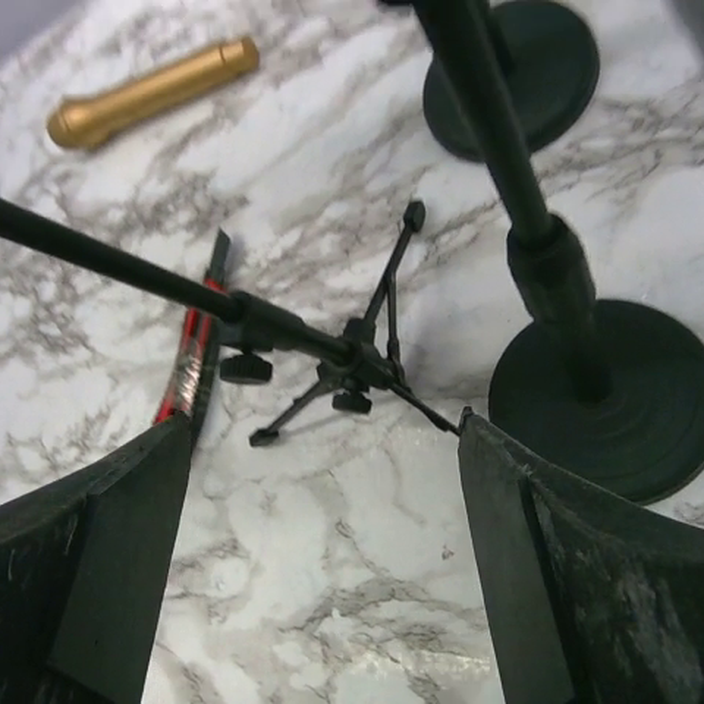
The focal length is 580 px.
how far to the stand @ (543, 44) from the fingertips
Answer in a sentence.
The stand @ (543, 44) lies roughly 12.2 in from the fingertips.
